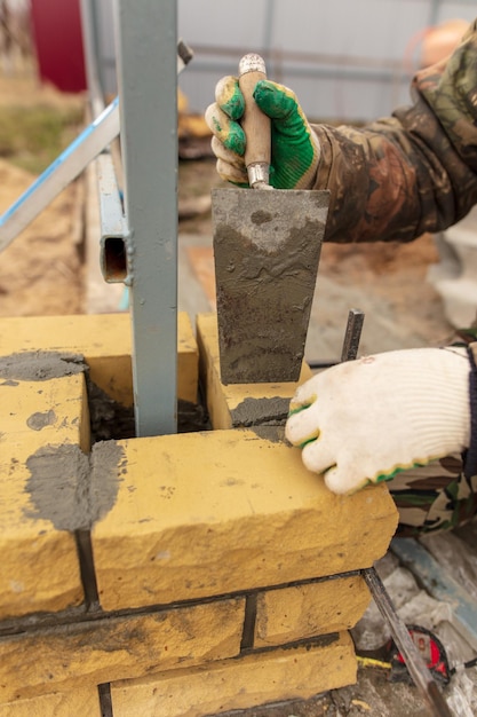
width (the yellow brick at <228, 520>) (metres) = 0.119
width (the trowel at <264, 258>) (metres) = 0.085
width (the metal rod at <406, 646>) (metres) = 0.011
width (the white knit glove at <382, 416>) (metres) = 0.086
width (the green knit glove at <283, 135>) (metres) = 0.101
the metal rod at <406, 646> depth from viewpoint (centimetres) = 50.0
